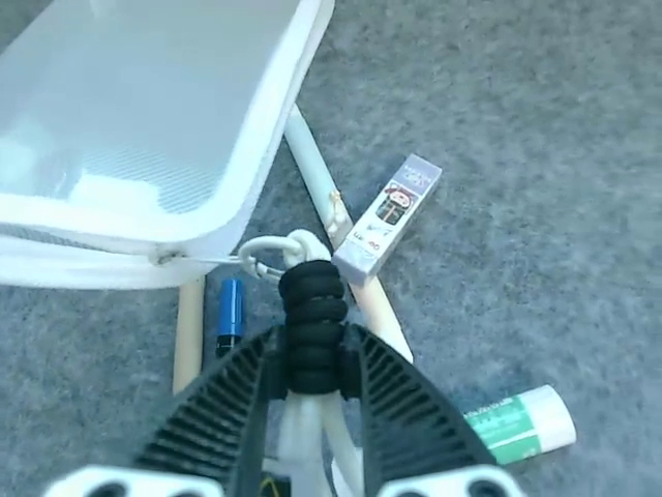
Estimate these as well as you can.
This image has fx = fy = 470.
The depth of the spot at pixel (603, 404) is 6.5 in.
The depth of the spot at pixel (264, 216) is 8.6 in.
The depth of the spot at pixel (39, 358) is 8.5 in.
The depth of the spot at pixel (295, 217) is 8.5 in.
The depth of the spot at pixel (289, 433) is 4.8 in.
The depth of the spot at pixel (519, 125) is 8.3 in.
